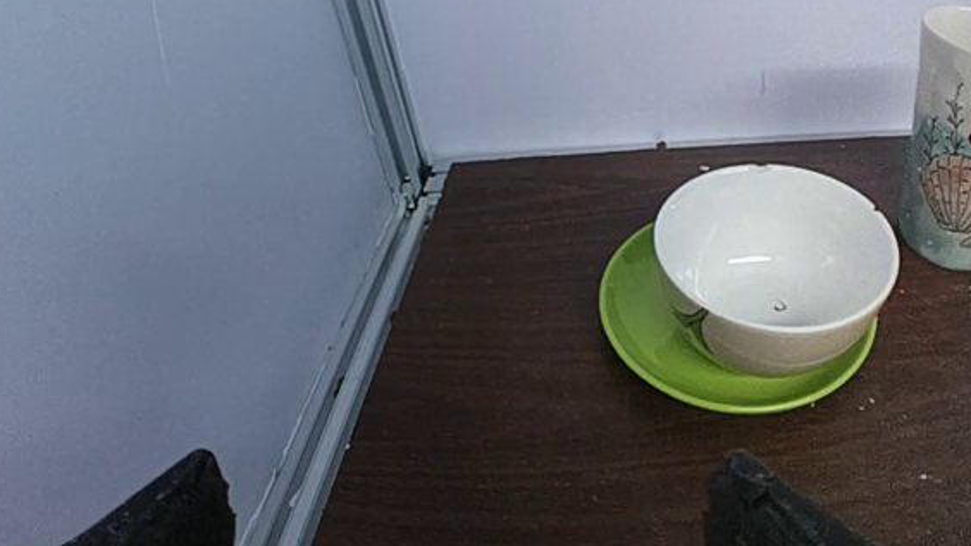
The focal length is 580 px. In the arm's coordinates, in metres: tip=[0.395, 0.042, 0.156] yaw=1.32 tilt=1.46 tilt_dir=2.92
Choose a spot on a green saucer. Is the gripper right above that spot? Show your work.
Green saucer: at (648, 340)
Where the gripper would land: below the image
Gap right in the image ~ 0.066 m
Gap up in the image ~ 0.148 m
Image right, in the arm's axes = (cos(yaw), sin(yaw)) = (cos(1.32), sin(1.32)) = (0.248, 0.969)
Image up, in the arm's axes = (-sin(yaw), cos(yaw)) = (-0.969, 0.248)
Move = gap right * image right + gap up * image up = 0.066 * (0.248, 0.969) + 0.148 * (-0.969, 0.248) = (-0.127, 0.101) m
New position = tip + move = (0.395, 0.042) + (-0.127, 0.101) = (0.268, 0.143) m
Length of the move = sqrt((-0.127)**2 + 0.101**2) = 0.162 m
Lined up (within 0.02 m)? 0.162 >= 0.02, so no
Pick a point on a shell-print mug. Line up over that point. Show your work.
Shell-print mug: at (951, 179)
Where the gripper would land: below the image
Gap right in the image ~ 0.256 m
Gap up in the image ~ 0.162 m
Image right, in the arm's axes = (cos(yaw), sin(yaw)) = (cos(1.32), sin(1.32)) = (0.248, 0.969)
Image up, in the arm's axes = (-sin(yaw), cos(yaw)) = (-0.969, 0.248)
Move = gap right * image right + gap up * image up = 0.256 * (0.248, 0.969) + 0.162 * (-0.969, 0.248) = (-0.093, 0.288) m
New position = tip + move = (0.395, 0.042) + (-0.093, 0.288) = (0.302, 0.330) m
Length of the move = sqrt((-0.093)**2 + 0.288**2) = 0.303 m
Lined up before the move (within 0.02 m)? 0.303 >= 0.02, so no
